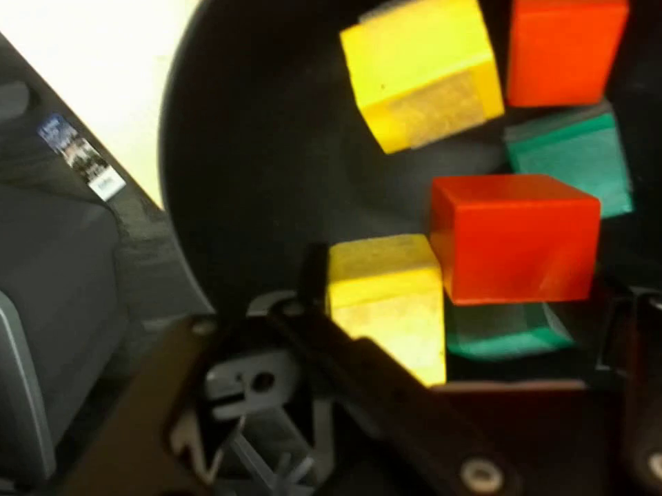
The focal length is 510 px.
Prompt: Need depth of pixel (486, 324) from the camera. Give it in millimeters.
Response: approx. 185mm

Prompt: Need depth of pixel (323, 424) from the camera. Give it in millimeters.
Response: approx. 101mm

Prompt: Need depth of pixel (63, 157) from the camera. Give it in millimeters.
Response: approx. 1205mm

Prompt: Need depth of pixel (23, 157) from the camera. Give it in millimeters.
Response: approx. 1226mm

